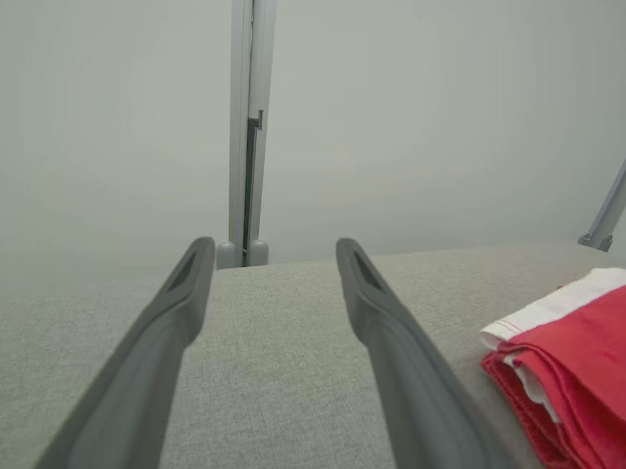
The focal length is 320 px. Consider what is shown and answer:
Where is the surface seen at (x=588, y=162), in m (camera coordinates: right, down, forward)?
(0.729, -0.192, 0.888)

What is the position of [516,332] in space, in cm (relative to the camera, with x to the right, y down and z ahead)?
(14.4, 7.0, 24.1)

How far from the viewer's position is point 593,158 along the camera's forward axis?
887 mm

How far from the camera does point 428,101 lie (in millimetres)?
650

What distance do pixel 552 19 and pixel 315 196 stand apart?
597mm

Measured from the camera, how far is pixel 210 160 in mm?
559

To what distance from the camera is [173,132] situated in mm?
515

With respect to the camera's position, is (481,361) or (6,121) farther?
(6,121)

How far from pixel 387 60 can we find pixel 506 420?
1.872 ft

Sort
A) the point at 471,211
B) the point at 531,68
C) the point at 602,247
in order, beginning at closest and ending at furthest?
1. the point at 531,68
2. the point at 471,211
3. the point at 602,247

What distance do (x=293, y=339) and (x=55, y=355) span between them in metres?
0.176

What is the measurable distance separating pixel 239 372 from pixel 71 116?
0.485m

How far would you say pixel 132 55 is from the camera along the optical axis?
1.462 feet

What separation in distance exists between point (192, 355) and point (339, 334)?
0.116m

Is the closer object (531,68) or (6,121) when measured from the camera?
(6,121)

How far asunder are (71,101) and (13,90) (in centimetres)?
7.7

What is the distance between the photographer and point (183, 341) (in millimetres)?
74

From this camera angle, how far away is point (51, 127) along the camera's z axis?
450mm

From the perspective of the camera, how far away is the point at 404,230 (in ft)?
2.592

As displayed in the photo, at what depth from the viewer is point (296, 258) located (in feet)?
2.381

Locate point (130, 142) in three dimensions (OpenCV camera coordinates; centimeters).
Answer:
(-30.3, -15.2, 50.0)

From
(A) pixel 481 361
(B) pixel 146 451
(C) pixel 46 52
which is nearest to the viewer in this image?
(B) pixel 146 451

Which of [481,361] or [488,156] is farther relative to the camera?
[488,156]
